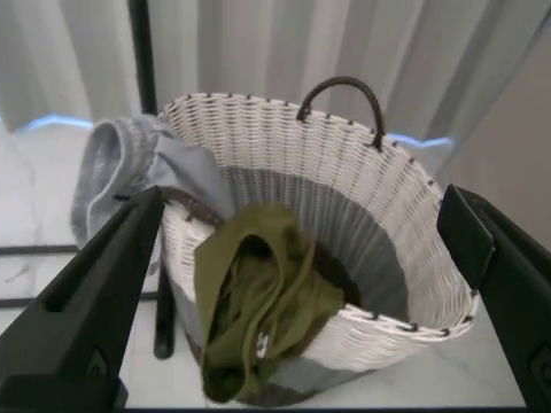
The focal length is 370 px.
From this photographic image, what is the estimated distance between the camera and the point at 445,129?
4.565ft

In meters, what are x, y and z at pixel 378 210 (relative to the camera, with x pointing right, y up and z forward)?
(0.172, -0.007, 0.625)

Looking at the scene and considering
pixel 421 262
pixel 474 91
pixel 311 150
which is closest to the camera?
pixel 421 262

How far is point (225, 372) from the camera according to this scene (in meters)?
0.389

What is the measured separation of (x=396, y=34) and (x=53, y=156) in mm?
1099

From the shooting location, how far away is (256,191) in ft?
2.452

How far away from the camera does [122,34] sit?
109.1cm

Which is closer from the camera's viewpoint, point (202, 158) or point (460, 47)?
point (202, 158)

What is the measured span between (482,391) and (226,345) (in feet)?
2.324

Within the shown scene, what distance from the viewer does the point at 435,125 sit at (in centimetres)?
137.7

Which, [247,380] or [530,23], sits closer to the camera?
[247,380]

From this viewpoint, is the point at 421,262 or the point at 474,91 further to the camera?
the point at 474,91

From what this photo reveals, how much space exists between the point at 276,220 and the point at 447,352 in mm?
730

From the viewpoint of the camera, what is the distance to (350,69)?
3.857 ft

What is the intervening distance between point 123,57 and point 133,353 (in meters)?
0.878

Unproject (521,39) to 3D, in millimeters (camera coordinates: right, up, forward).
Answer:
(764, 519, 1144)

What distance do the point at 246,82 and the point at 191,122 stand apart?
0.626 meters

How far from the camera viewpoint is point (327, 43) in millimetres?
1125

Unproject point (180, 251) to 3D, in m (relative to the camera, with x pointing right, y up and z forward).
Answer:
(-0.112, -0.054, 0.439)

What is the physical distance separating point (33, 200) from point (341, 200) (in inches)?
32.86

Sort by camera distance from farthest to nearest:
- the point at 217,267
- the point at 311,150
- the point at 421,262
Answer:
the point at 311,150
the point at 421,262
the point at 217,267

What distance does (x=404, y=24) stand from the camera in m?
1.081

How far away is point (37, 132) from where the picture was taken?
3.916 feet
